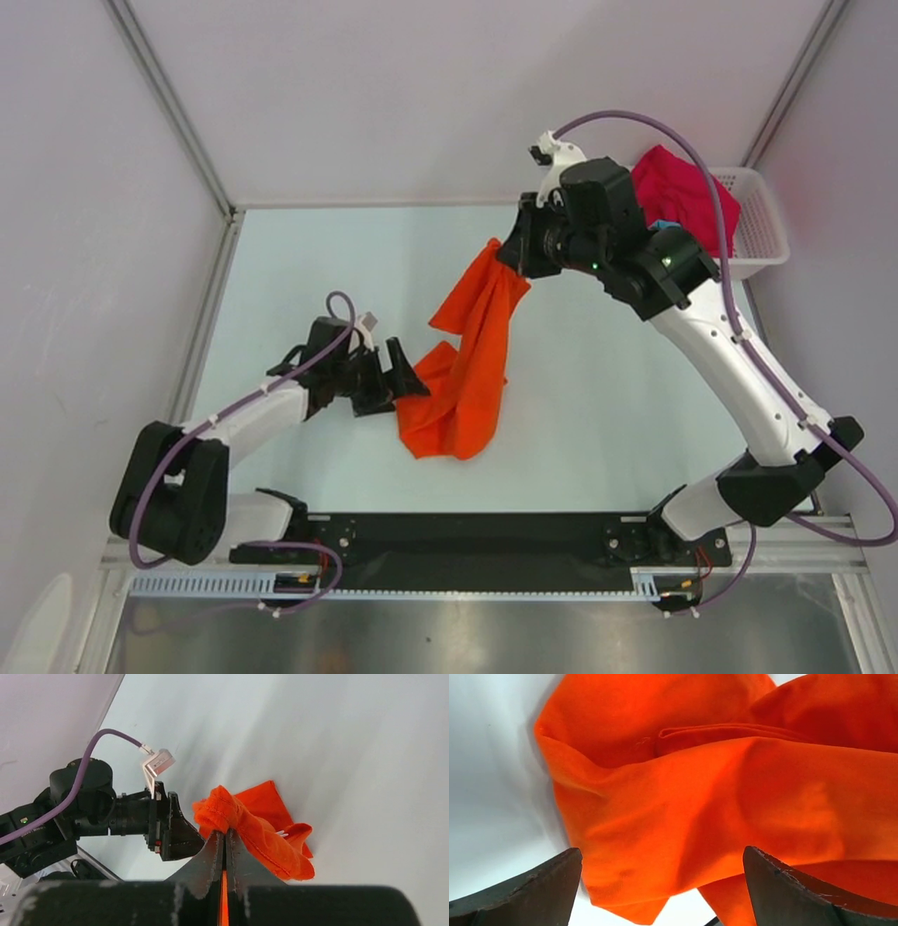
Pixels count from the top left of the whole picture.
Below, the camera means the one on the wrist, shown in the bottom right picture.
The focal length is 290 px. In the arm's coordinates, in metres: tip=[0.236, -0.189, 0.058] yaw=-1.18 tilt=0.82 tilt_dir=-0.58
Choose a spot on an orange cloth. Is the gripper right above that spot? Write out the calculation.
Orange cloth: at (720, 779)
Where the gripper would land: (638, 839)
Offset right in the picture ≈ 0.048 m
Offset up in the picture ≈ 0.029 m
Picture right, in the arm's axes = (cos(yaw), sin(yaw)) = (cos(-1.18), sin(-1.18)) = (0.381, -0.925)
Picture up, in the arm's axes = (-sin(yaw), cos(yaw)) = (0.925, 0.381)
Move = offset right × picture right + offset up × picture up = 0.048 × (0.381, -0.925) + 0.029 × (0.925, 0.381) = (0.045, -0.033) m
Goal = tip + move = (0.236, -0.189) + (0.045, -0.033) = (0.281, -0.222) m
Length of the move = √(0.045² + (-0.033)²) = 0.056 m
Lined up (within 0.02 m)? 0.056 ≥ 0.02, so no
